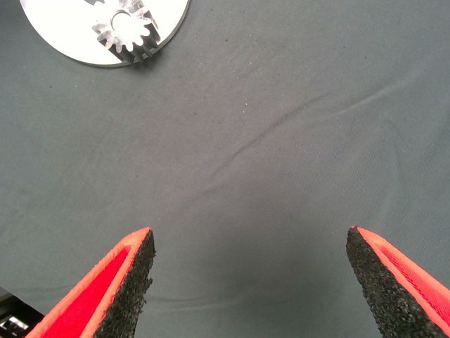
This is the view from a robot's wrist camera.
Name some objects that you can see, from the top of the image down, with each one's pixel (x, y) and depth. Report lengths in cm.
white round plate: [66, 25]; 21.2 cm
silver metal gear: [128, 29]; 19.3 cm

